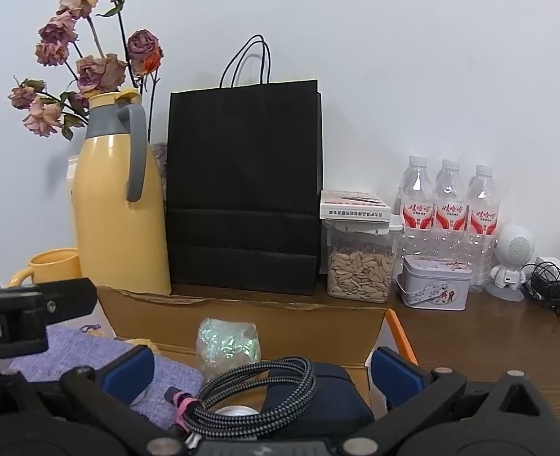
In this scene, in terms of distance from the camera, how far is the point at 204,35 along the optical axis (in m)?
0.581

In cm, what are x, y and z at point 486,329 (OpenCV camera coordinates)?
(29.9, 13.4, 39.5)

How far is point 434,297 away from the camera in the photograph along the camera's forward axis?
45.9 cm

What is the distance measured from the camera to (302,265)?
0.512 meters

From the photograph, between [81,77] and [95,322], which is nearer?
[95,322]

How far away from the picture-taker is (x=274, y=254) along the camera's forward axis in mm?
518

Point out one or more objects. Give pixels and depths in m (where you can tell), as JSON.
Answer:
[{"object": "dark blue pouch", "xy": [335, 399], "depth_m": 0.180}, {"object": "wooden table", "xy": [488, 350], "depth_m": 0.341}, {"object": "iridescent crinkled packet", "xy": [227, 343], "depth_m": 0.276}, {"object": "coiled braided cable", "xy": [259, 399]}]

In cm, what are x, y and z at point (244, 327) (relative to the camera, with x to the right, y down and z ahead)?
(-3.2, 8.9, 29.1)

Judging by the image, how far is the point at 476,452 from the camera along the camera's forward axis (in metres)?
0.044

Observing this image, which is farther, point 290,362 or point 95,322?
point 95,322

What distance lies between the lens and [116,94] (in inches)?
15.48

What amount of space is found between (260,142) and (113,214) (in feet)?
0.783

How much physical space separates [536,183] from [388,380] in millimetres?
631

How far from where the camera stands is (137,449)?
1.89 inches

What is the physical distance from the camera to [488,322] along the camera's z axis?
416 mm

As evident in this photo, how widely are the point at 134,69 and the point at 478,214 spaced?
0.606m

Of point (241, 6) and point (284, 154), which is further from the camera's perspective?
point (241, 6)

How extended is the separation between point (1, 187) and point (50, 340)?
90.2 cm
